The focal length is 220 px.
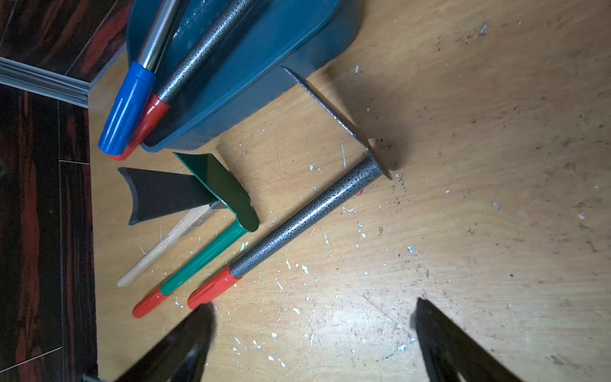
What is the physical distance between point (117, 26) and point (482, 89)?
2.470 ft

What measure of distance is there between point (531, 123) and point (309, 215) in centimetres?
19.5

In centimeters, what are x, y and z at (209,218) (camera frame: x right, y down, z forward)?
(-15.2, 4.0, 34.8)

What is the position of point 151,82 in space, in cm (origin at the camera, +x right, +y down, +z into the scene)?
(-18.9, -12.4, 26.9)

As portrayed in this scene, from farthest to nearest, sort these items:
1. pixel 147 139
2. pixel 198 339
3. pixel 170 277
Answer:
pixel 170 277 → pixel 147 139 → pixel 198 339

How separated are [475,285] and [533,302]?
36 millimetres

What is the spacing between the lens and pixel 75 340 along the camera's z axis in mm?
588

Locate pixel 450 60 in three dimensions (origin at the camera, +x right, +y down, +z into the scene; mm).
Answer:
(130, -108, 191)

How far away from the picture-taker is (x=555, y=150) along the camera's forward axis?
0.16 meters

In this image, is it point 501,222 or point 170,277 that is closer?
point 501,222

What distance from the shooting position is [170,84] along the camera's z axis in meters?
0.28

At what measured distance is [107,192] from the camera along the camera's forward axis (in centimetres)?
55.5

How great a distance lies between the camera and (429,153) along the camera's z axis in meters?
0.20

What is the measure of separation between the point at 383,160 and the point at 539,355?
18.1cm

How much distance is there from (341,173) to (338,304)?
0.440 feet

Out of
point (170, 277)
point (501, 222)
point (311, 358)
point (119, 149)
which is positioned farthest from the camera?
point (170, 277)

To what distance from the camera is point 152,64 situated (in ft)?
0.86

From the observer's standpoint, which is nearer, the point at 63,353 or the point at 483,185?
the point at 483,185

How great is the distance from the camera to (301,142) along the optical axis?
26.8 centimetres

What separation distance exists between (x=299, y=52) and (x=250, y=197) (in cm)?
18.1

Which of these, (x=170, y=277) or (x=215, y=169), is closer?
(x=215, y=169)

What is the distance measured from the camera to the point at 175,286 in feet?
1.19

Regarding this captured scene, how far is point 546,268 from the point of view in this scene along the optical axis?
6.19 inches
